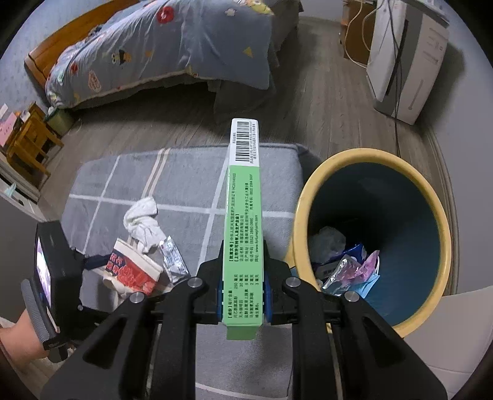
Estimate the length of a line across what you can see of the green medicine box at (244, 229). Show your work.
True size ≈ 1.8 cm
Endpoints: (224, 229), (262, 230)
Size in pixels = √((262 - 224)² + (230 - 229)²) = 38 px
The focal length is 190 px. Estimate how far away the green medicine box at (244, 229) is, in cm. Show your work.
Depth = focal length × true size / size in pixels = 190 × 1.8 / 38 = 9.0 cm
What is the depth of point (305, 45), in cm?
102.4
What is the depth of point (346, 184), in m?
0.261
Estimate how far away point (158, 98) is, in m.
0.840
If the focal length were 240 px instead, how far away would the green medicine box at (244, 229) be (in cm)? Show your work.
Depth = focal length × true size / size in pixels = 240 × 1.8 / 38 = 11.4 cm
